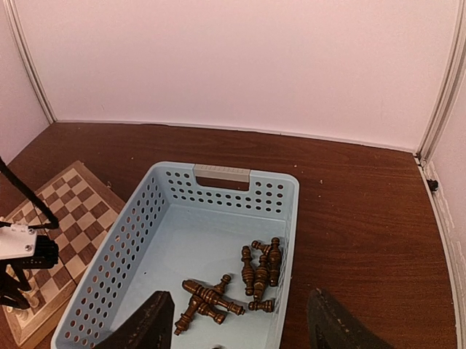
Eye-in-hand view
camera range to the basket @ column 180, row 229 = 14in
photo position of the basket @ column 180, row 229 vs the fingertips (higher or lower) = higher
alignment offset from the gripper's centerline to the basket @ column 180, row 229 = 3in left, 5in down
